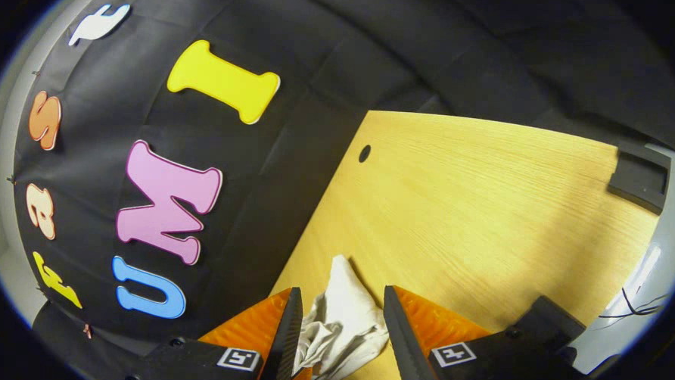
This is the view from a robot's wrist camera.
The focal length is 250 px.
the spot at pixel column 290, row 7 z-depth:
0.54m.
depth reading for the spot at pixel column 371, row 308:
0.35m.
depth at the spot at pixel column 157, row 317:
0.68m.
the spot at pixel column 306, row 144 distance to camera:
0.77m.
